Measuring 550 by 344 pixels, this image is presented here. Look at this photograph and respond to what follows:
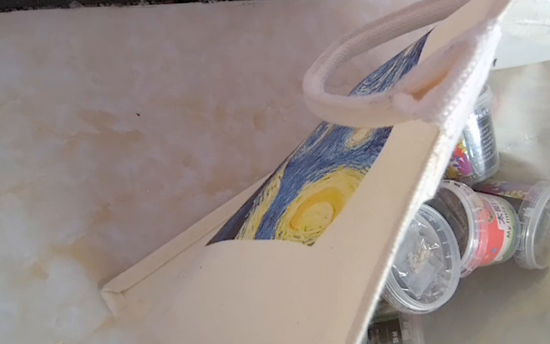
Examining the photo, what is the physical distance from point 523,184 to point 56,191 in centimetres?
37.9

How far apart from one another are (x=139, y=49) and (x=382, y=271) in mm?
346

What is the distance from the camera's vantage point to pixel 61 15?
366mm

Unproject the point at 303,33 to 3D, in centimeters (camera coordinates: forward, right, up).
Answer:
(45.7, 3.2, 13.5)

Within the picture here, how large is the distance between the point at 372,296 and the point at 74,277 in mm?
284

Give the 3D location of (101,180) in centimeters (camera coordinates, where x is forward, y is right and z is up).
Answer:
(34.3, -12.9, -0.6)

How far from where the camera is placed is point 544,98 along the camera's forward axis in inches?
13.05

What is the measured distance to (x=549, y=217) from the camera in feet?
1.158

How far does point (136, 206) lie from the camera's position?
1.142 feet

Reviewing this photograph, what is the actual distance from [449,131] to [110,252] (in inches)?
11.32

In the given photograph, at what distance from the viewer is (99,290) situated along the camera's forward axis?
32.2cm

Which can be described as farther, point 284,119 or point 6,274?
point 284,119

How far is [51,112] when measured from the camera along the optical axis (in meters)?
0.343

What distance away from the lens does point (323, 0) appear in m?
0.482

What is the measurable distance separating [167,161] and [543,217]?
0.316 metres

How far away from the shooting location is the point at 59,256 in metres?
0.319

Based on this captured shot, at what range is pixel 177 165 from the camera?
1.211 ft

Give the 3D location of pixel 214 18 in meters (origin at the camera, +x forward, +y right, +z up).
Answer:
(0.422, -0.054, 0.136)

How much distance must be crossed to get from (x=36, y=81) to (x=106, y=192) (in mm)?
94
